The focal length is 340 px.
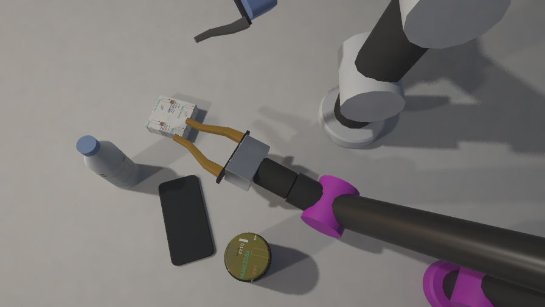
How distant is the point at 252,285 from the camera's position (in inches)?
23.26

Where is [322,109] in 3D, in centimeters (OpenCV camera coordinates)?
(10.1, -8.9, 68.1)

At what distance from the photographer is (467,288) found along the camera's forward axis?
478mm

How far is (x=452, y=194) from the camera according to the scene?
65.6 centimetres

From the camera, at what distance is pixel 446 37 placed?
1.297ft

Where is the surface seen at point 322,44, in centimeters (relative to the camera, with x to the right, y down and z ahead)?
(11.7, -25.5, 78.4)

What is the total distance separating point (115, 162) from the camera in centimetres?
55.8

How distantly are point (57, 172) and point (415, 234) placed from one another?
0.652m

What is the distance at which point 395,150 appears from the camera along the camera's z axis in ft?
2.258

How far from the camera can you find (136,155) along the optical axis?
677mm

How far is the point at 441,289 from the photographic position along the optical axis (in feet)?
1.837

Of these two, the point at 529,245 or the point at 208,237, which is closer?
the point at 529,245

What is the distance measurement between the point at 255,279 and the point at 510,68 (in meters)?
0.732

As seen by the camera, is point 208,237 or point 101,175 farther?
point 208,237

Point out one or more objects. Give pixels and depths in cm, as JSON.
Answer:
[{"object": "box", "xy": [171, 117], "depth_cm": 67.8}, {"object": "jar", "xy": [248, 257], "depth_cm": 50.3}, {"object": "bottle", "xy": [109, 162], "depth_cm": 54.7}, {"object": "phone", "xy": [185, 220], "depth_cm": 62.2}]

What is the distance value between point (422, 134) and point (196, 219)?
0.489 metres

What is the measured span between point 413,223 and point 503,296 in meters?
0.155

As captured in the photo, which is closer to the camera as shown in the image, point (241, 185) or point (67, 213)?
point (241, 185)
